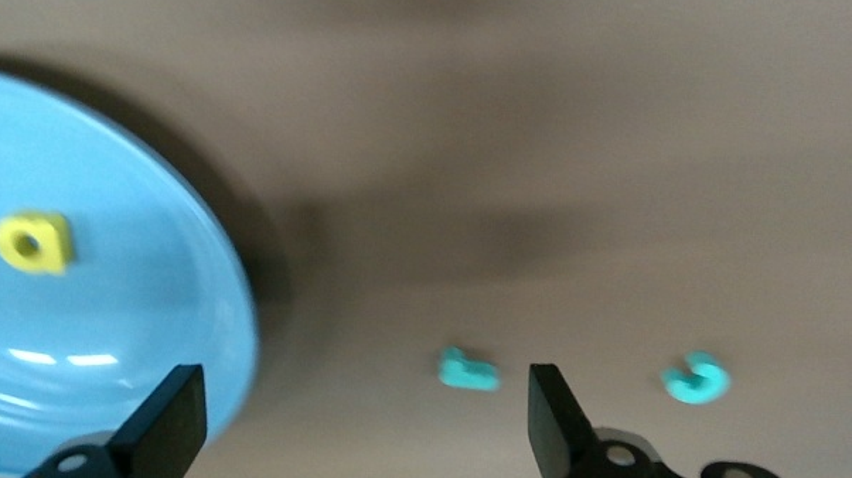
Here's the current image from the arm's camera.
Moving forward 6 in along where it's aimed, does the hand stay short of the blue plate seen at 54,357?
no
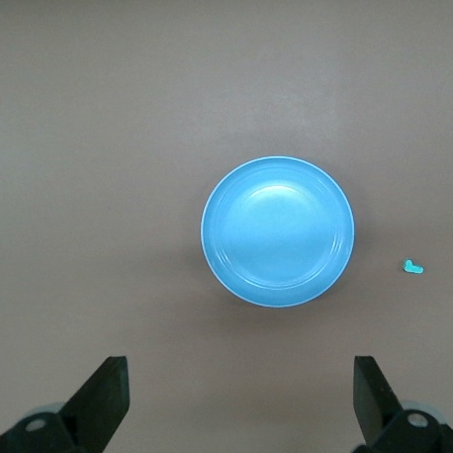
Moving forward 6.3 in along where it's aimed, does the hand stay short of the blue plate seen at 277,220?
yes
